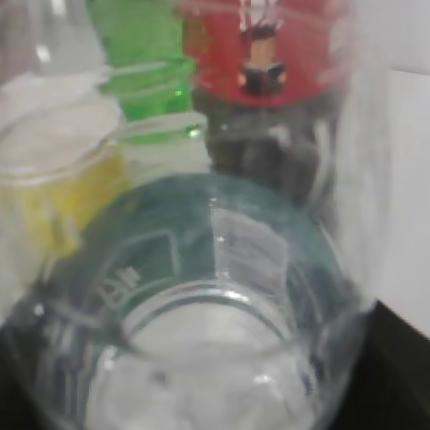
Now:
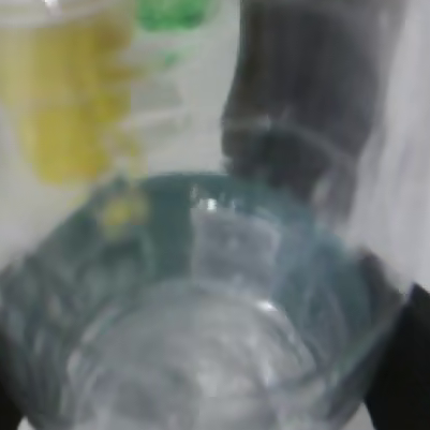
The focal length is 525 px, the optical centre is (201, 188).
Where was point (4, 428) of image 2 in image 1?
on the gripper
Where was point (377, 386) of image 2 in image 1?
on the gripper
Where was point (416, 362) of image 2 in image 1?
on the gripper
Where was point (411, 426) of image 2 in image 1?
on the gripper
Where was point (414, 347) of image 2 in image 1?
on the gripper
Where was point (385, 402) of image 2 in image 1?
on the gripper
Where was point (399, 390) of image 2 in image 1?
on the gripper
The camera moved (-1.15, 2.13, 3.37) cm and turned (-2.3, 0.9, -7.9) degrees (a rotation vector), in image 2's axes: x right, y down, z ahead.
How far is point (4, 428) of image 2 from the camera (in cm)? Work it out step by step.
Same point in image 1: it moves with the camera, so can't triangulate
Depth ≈ 10.2 cm
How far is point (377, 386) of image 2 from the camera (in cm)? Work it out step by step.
Same point in image 1: it moves with the camera, so can't triangulate
Depth ≈ 10.4 cm
